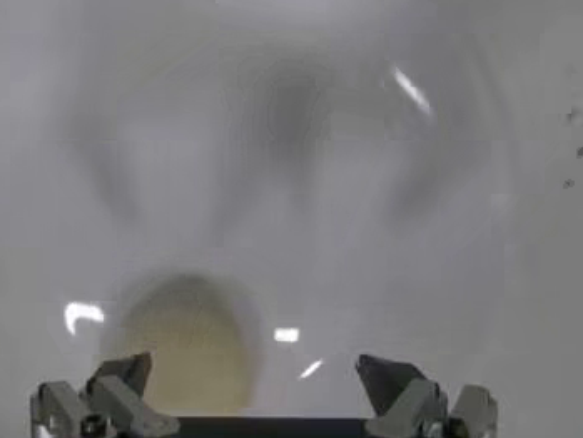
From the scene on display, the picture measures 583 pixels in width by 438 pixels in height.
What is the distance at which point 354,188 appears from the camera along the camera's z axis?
1.033ft

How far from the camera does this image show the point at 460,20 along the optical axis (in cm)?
32.5

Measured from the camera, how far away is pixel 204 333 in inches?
11.76

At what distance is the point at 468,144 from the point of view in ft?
1.054

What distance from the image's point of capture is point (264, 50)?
29.8 centimetres

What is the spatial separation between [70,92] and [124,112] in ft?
0.096

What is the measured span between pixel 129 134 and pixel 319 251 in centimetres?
12.3

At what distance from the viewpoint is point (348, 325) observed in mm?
319

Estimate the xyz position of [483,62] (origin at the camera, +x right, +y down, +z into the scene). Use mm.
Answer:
(109, -89, 329)

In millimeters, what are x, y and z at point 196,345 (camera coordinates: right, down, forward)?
(-53, 70, 297)

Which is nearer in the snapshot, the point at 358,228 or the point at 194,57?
the point at 194,57

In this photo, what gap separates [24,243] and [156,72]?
0.115 m

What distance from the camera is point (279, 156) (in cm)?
30.5

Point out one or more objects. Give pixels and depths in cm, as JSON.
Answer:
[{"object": "baozi", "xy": [182, 340], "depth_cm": 29.5}]

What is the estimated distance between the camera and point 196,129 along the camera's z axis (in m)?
0.295

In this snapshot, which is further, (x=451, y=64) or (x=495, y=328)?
(x=495, y=328)

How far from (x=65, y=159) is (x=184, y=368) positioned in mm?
129
